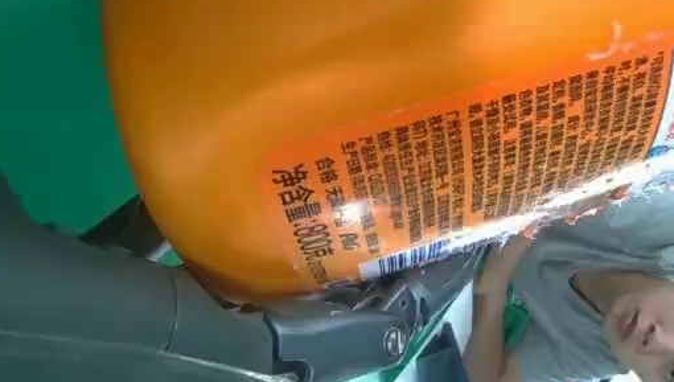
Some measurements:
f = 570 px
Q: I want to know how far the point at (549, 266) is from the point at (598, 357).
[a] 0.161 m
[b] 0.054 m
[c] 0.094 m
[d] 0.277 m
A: a
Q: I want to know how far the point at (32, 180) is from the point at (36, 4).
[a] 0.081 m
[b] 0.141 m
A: a
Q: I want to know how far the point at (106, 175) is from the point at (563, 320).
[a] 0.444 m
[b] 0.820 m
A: b
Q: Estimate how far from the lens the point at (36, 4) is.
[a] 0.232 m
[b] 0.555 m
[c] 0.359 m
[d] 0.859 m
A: a
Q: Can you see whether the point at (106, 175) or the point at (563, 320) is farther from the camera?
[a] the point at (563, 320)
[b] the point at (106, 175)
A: a
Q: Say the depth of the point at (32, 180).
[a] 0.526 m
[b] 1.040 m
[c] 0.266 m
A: c
